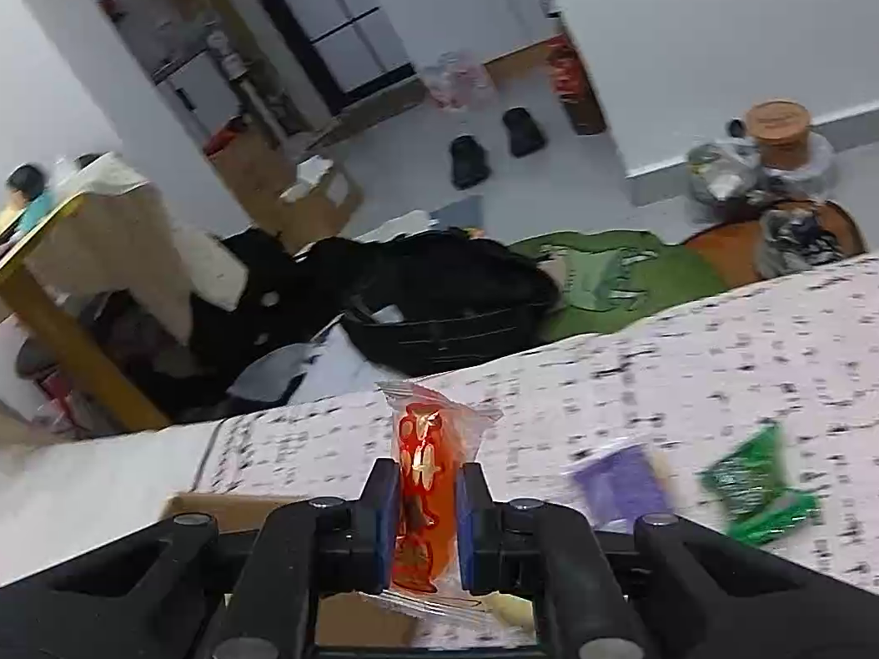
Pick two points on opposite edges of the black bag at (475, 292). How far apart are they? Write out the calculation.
Physical span ≈ 39.7 cm
Edges: (341, 321), (550, 277)
Span in pixels = √((550 − 341)² + (321 − 277)²) = 214 px
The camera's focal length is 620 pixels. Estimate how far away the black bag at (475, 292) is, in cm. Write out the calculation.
Distance from the camera = focal length × physical span / span in pixels = 620 × 39.7 / 214 = 115.0 cm
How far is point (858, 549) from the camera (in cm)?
22.5
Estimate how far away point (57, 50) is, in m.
1.312
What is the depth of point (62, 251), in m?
1.192
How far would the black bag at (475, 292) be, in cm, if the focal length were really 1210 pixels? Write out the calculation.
Distance from the camera = focal length × physical span / span in pixels = 1210 × 39.7 / 214 = 224.5 cm
